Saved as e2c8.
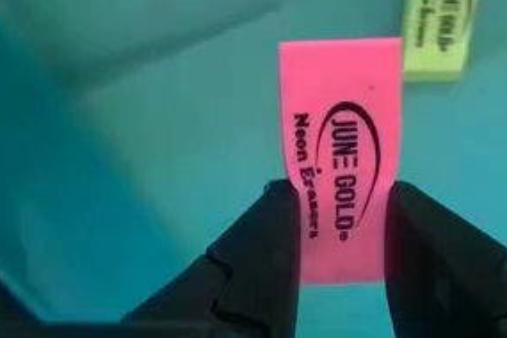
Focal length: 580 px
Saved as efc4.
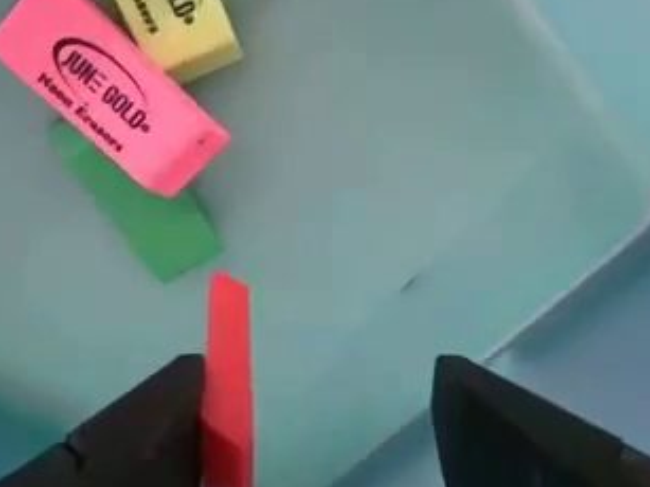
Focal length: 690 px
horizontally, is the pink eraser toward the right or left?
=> left
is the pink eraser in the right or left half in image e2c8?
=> right
